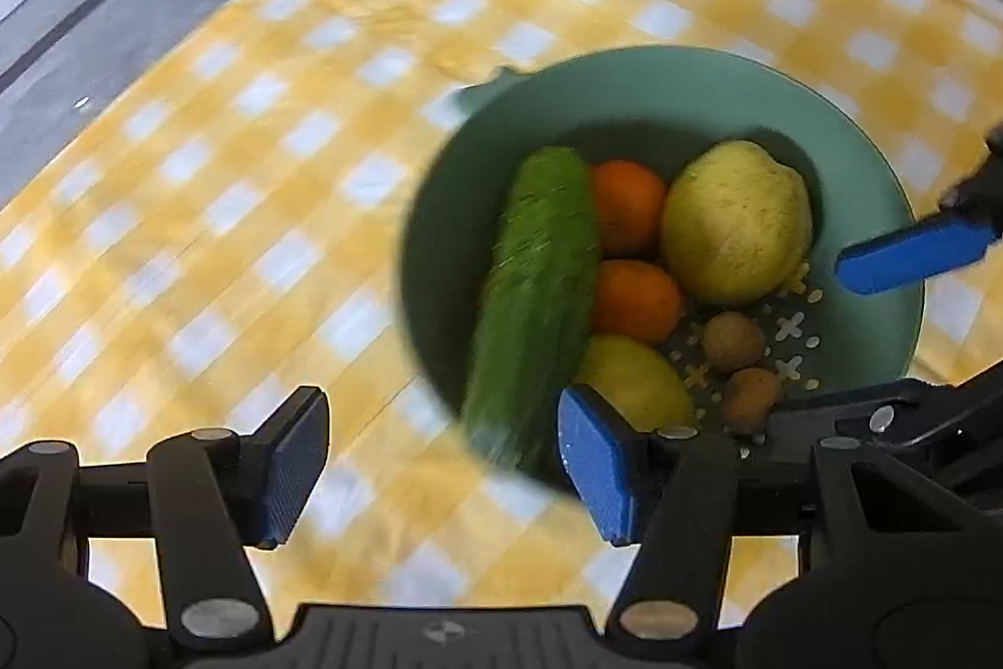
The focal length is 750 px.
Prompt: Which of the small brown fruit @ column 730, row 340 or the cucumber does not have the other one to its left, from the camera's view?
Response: the cucumber

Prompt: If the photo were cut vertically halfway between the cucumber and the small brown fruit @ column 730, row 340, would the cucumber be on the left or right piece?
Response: left

